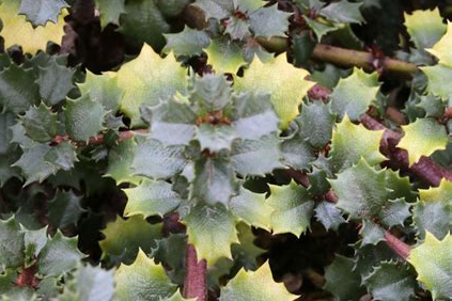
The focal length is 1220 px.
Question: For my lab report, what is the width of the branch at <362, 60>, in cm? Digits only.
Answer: 0.5

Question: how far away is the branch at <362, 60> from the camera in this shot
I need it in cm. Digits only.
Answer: 36.4

